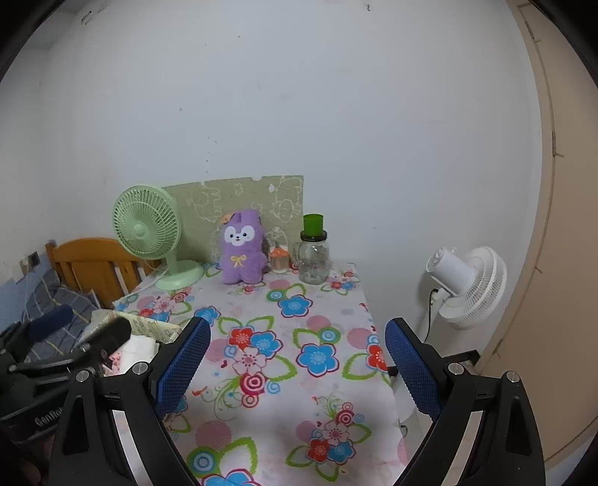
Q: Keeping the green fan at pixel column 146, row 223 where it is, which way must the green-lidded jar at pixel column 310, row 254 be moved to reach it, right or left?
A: Left
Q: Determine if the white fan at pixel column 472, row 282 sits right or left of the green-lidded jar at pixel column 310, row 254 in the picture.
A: Right
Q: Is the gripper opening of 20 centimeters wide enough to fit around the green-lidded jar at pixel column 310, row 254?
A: Yes
